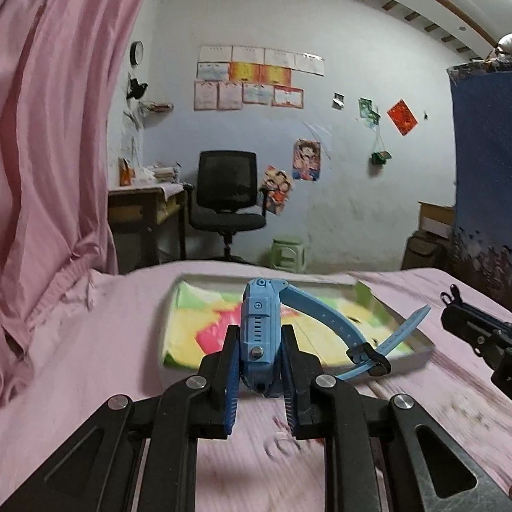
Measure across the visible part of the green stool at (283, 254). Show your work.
Actual size ≈ 27.9 cm
Opposite edges: (270, 254), (305, 254)
Size in pixels = 305 - 270 = 35 px
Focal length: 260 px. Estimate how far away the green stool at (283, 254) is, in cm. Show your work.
Depth = focal length · actual size / size in pixels = 260 · 27.9 / 35 = 207.3 cm
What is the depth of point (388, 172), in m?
2.25
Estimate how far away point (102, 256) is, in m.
0.86
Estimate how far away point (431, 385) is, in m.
0.25
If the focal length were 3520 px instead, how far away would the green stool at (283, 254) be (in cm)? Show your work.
Depth = focal length · actual size / size in pixels = 3520 · 27.9 / 35 = 2805.9 cm
